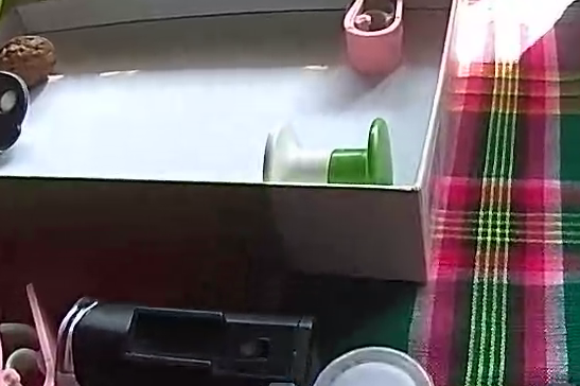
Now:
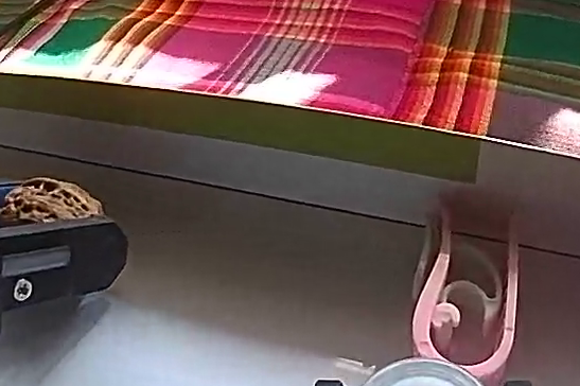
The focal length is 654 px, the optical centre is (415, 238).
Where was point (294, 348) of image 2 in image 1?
[277, 67]
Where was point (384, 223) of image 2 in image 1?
[328, 12]
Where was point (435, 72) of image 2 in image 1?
out of view
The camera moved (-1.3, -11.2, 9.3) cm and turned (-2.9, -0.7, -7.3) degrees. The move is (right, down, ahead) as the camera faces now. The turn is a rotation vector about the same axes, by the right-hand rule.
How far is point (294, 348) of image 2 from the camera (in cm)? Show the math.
In image 1: (277, 67)
Lens distortion: too large to triangulate
Estimated depth ~ 15.1 cm
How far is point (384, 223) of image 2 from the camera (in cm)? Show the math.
In image 1: (328, 12)
Lens distortion: too large to triangulate
Estimated depth ~ 17.3 cm
